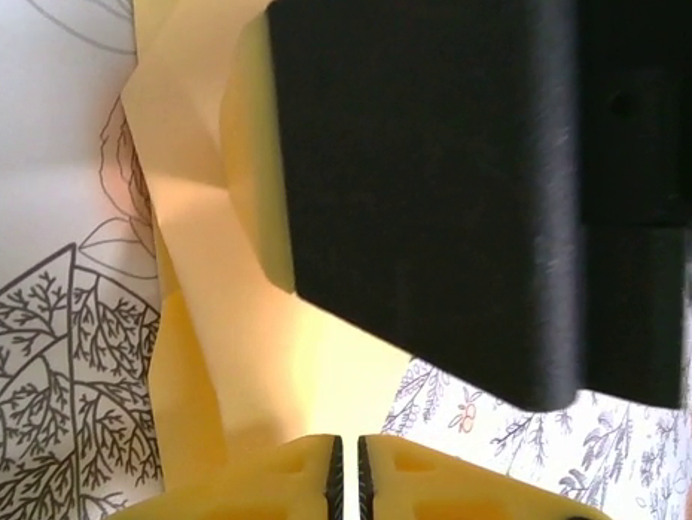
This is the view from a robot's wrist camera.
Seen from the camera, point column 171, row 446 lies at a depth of 0.105 metres.
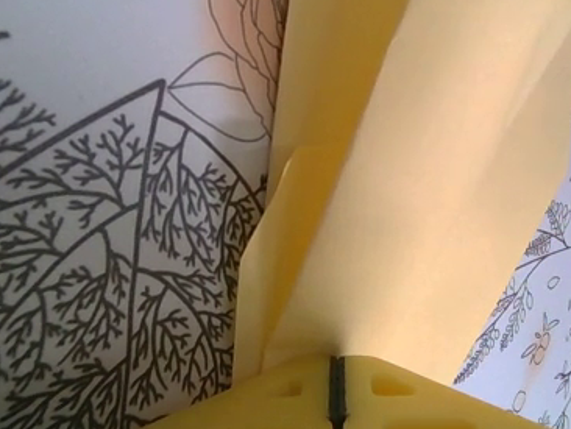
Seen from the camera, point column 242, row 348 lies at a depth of 0.087 metres.
